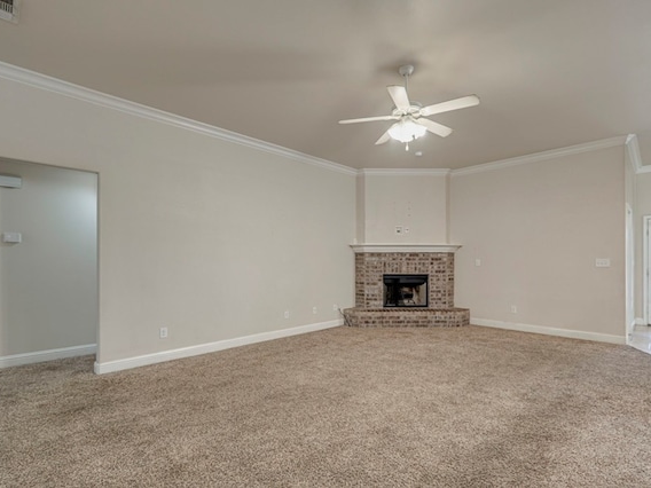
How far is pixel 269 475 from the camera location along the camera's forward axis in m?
2.01

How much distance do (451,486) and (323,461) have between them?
73 centimetres

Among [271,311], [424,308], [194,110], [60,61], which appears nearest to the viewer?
[60,61]

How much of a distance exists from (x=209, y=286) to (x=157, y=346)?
89 cm

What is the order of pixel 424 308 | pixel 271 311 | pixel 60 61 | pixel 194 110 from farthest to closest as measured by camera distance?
pixel 424 308, pixel 271 311, pixel 194 110, pixel 60 61

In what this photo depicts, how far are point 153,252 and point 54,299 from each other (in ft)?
5.07

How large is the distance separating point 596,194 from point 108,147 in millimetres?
6348

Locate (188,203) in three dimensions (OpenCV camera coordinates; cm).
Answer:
(-169, -50, 452)

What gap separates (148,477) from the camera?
203 centimetres

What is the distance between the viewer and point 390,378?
355 cm

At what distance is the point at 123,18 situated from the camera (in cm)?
258

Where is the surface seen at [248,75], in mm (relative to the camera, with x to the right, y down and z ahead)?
(-705, -1551, 3328)

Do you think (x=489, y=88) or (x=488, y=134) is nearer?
(x=489, y=88)

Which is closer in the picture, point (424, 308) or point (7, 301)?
point (7, 301)

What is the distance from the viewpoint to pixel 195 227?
457cm

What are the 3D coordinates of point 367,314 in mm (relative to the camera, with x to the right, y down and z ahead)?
(724, 1207, 6123)

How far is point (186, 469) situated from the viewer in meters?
2.10

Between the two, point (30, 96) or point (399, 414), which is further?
point (30, 96)

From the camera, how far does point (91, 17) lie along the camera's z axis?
2584 mm

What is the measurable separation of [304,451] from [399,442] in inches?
24.5

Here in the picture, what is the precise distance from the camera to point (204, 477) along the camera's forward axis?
2019mm

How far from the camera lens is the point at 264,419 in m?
2.70

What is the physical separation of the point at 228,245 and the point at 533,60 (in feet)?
13.0
